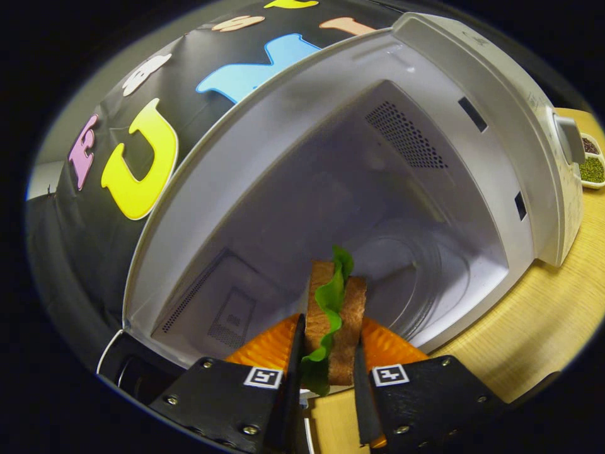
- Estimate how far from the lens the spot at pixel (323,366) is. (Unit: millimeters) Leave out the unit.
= 91
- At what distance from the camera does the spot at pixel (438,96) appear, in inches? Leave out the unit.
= 2.2
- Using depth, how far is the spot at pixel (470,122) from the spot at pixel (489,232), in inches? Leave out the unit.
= 3.5
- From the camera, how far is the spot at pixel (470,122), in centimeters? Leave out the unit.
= 5.9
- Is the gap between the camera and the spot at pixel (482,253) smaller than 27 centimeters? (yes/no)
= Yes
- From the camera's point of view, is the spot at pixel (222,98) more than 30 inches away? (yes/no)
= No
